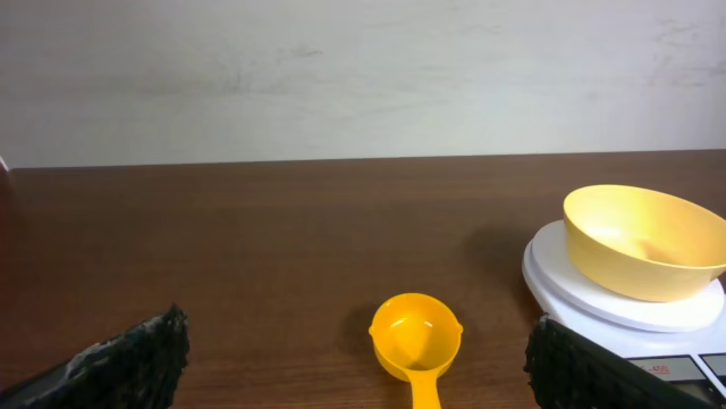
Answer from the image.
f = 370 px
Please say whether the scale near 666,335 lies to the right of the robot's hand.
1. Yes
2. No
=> 1.
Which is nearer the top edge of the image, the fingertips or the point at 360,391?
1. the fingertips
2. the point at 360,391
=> 1.
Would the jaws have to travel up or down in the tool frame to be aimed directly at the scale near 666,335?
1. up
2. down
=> 2.
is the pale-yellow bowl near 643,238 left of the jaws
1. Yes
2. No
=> 2.
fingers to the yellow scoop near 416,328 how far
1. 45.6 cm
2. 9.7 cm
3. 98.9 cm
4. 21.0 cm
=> 4.
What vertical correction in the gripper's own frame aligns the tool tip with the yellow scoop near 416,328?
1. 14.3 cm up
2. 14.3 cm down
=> 2.
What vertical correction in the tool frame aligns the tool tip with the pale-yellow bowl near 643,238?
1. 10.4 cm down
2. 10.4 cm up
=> 1.
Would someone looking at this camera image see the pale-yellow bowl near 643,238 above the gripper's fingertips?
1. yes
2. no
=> 1.
